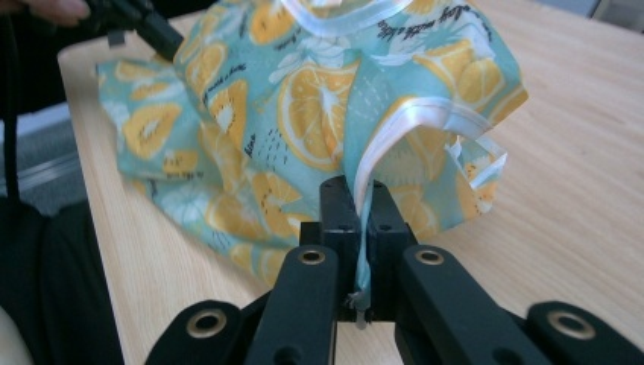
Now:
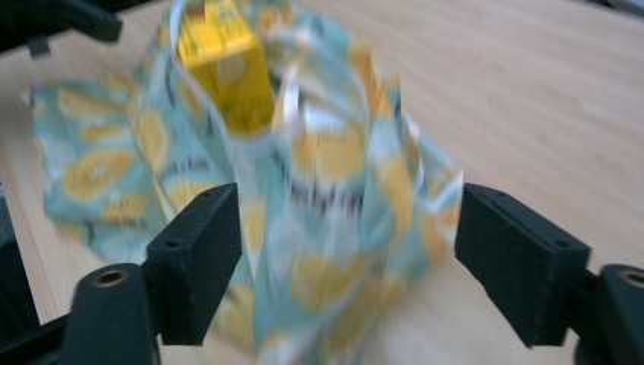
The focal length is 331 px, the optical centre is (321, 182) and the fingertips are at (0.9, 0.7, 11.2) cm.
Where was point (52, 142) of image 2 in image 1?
[112, 105]
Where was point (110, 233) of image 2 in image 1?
[169, 189]
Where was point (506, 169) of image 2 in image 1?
[543, 174]
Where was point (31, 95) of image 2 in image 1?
[96, 68]
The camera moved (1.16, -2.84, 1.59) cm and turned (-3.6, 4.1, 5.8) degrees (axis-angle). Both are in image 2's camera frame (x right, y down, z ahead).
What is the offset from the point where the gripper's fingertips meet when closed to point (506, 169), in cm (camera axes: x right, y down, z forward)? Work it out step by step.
Same point in image 1: (543, 174)
Lens distortion: small
Without the rotation = (543, 174) rotated by (3.6, -4.1, -5.8) degrees = (508, 134)
Disparity in y = 134 - 169 = -35 px
Pixels from centre = 134 - 182 = -48 px
Depth = (focal length * move down - pixels from centre * move ahead) / disparity = (331 * (-2.84) - (-48) * 1.59) / (-35) = (-940.04 - (-76.32)) / (-35) = -863.72 / (-35) = 24.7 cm
Right of the camera = (x - centre x) * depth / focal length = (506 - 321) * 24.7 / 331 = 13.8 cm
Down from the camera = (y - centre y) * depth / focal length = (169 - 182) * 24.7 / 331 = -1.0 cm
From the fingertips = (right, down, depth) - fingertips = (13.8, -1.0, 24.7) - (0.9, 0.7, 11.2) = (12.9, -1.7, 13.5) cm
Is that point where the fingertips would close? no
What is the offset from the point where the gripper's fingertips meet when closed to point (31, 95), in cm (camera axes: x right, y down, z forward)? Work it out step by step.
Same point in image 1: (96, 68)
Lens distortion: small
Without the rotation = (96, 68) rotated by (3.6, -4.1, -5.8) degrees = (41, 64)
Disparity in y = 64 - 95 = -31 px
Pixels from centre = 64 - 182 = -118 px
Depth = (focal length * move down - pixels from centre * move ahead) / disparity = (331 * (-2.84) - (-118) * 1.59) / (-31) = (-940.04 - (-187.62)) / (-31) = -752.42 / (-31) = 24.3 cm
Right of the camera: about -21.5 cm
Down from the camera: about -6.5 cm
From the fingertips = (right, down, depth) - fingertips = (-21.5, -6.5, 24.3) - (0.9, 0.7, 11.2) = (-22.4, -7.2, 13.1) cm
Is that point where the fingertips would close? no
